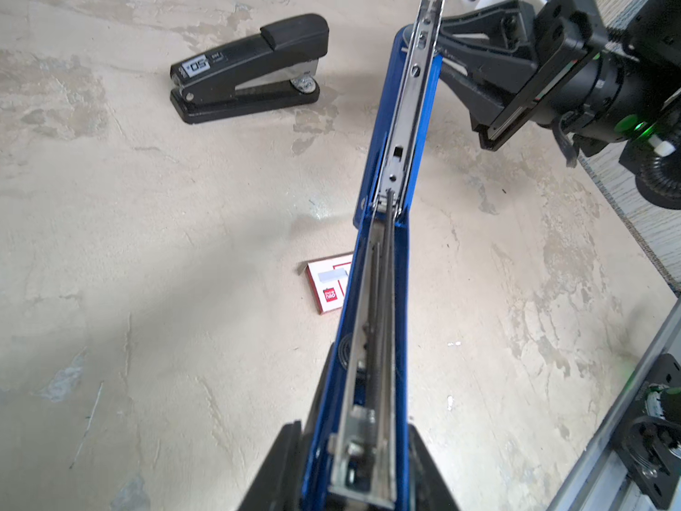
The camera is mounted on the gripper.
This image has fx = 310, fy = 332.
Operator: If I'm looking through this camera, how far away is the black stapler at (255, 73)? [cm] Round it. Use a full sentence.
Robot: The scene depth at the black stapler at (255, 73) is 27 centimeters.
